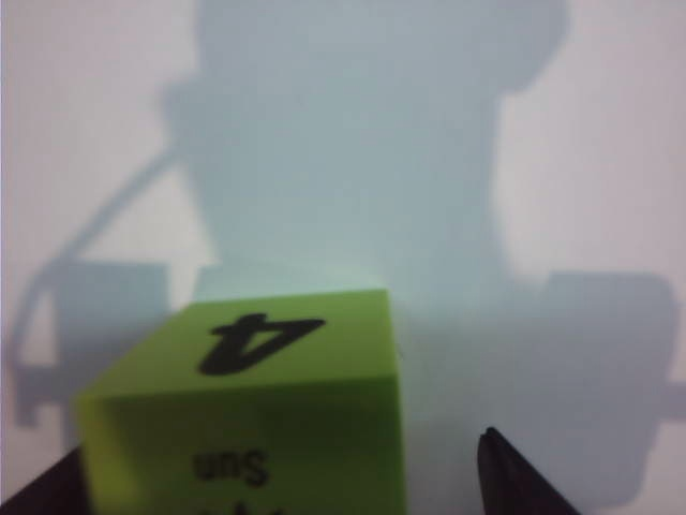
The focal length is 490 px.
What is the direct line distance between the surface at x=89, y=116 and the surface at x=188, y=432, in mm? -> 85
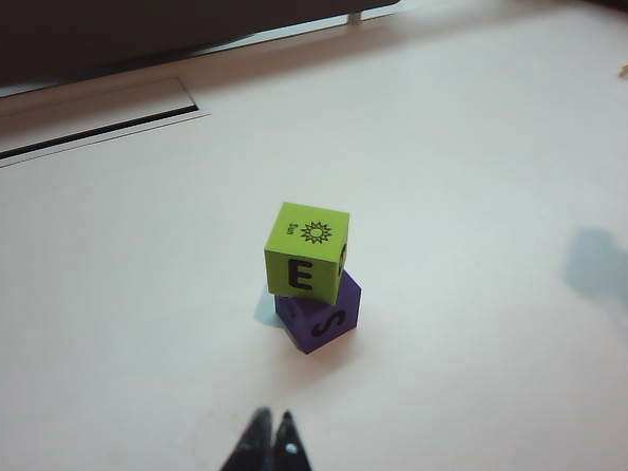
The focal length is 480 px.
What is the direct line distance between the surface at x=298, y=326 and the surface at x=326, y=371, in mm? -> 42
